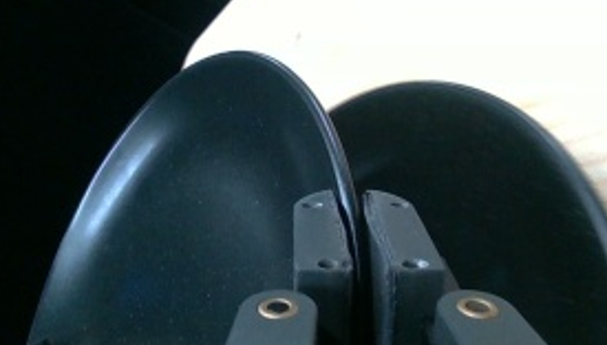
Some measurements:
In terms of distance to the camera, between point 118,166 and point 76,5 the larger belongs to point 76,5.
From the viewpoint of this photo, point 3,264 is 106.4 centimeters away.
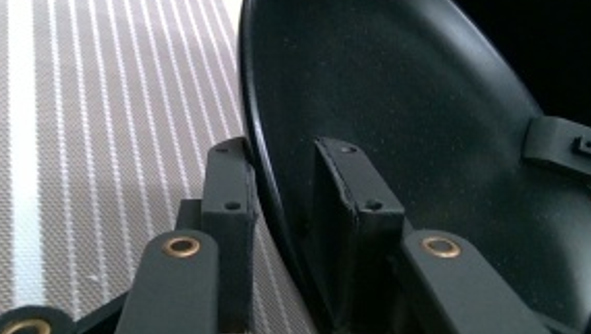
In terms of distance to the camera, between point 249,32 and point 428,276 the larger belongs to point 249,32.
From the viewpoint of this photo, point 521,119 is 23.8 centimeters away.
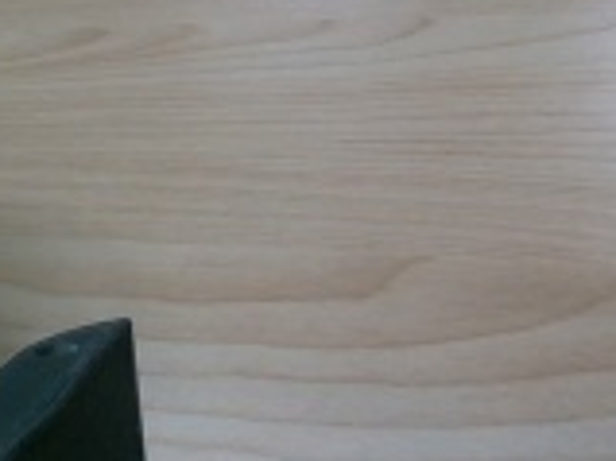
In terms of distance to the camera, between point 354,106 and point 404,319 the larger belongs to point 354,106.
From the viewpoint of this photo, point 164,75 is 28.5 centimeters away.
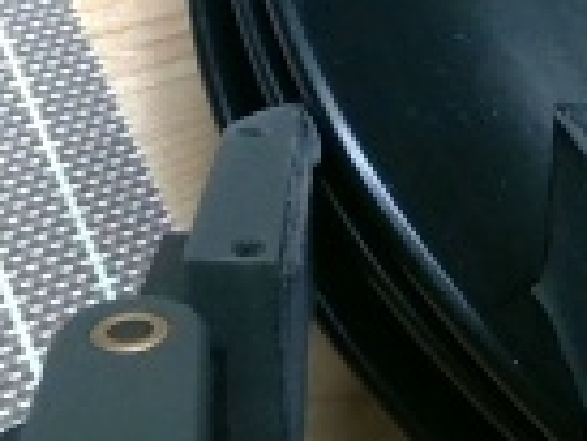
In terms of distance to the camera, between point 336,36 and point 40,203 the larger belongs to point 40,203.
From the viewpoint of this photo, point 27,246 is 13.7 centimeters away.
